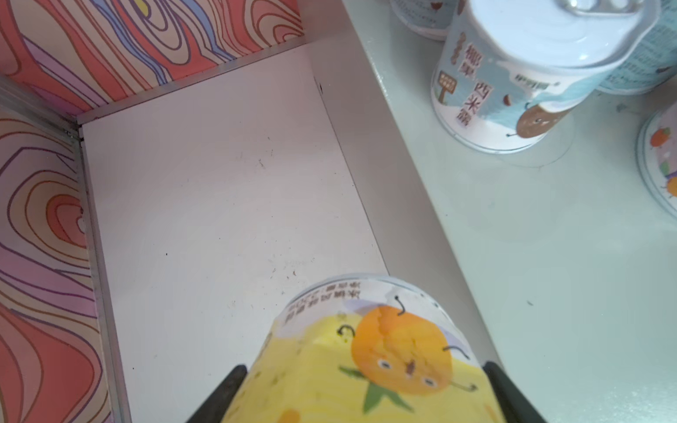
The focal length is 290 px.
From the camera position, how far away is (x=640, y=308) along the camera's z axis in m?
0.136

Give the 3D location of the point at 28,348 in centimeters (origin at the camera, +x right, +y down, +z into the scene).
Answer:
(-44.3, 18.5, 44.9)

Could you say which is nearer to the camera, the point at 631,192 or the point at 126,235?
the point at 631,192

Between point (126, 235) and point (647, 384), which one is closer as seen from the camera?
point (647, 384)

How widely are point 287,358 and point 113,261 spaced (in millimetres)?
607

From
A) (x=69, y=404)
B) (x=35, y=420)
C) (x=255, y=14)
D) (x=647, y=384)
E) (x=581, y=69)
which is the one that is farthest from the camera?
(x=255, y=14)

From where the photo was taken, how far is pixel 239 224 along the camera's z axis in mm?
535

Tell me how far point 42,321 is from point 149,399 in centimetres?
19.6

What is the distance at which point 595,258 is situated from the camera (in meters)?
0.144

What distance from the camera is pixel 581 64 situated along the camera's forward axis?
0.349 ft

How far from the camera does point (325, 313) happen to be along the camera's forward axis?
78mm

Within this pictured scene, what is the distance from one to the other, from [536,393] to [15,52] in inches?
30.88

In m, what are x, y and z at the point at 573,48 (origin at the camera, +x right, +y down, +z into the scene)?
(0.091, -0.059, 0.108)

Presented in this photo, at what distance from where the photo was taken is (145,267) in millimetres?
531

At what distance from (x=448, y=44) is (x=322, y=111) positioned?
457 mm

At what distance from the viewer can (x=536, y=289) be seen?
14.2cm

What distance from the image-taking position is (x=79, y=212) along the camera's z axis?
24.20 inches
